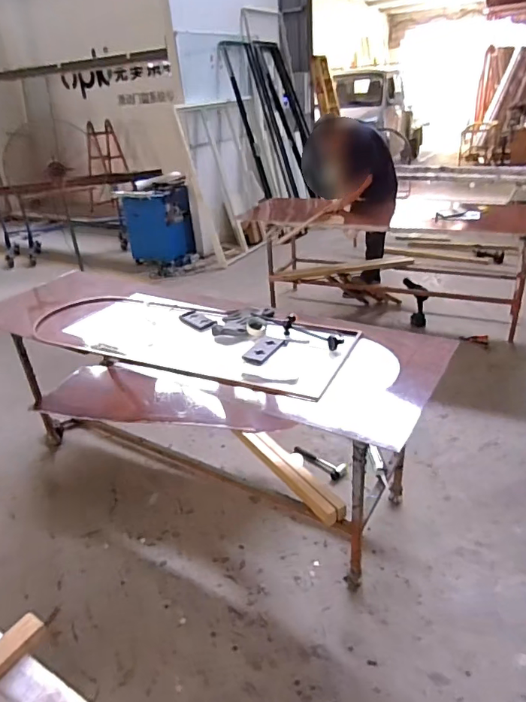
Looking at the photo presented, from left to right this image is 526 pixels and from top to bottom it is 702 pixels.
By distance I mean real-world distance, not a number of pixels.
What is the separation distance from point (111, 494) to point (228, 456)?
24.53 inches

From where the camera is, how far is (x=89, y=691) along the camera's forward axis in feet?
5.083

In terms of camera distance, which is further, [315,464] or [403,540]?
[315,464]

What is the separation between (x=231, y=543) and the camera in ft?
6.600

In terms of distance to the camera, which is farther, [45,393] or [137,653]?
[45,393]

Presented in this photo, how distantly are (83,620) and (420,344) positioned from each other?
163.3cm

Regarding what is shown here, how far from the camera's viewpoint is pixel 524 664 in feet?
4.875

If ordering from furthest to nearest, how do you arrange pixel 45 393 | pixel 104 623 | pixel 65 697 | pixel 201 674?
pixel 45 393 > pixel 104 623 > pixel 201 674 > pixel 65 697

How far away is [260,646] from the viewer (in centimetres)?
161.4

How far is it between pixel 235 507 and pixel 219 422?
0.395 metres

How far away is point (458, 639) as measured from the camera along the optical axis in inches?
62.88

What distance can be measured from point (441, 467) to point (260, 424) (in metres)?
0.961

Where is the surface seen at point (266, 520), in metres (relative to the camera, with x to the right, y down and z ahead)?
(0.015, 0.754, 2.112)

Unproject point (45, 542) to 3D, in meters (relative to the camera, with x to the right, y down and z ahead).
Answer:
(-0.952, 0.837, 2.078)

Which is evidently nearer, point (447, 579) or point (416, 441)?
point (447, 579)

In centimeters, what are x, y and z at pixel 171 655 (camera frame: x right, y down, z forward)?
(-30.8, 102.9, 160.3)

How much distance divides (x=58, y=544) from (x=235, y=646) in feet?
3.040

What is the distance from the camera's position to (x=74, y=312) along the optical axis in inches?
88.71

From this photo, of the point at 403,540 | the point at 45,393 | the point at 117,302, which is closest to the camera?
the point at 403,540

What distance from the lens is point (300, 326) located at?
185.9cm

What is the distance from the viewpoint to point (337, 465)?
2.339m

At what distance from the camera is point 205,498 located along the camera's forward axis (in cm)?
224.2

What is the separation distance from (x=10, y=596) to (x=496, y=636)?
178.7 cm
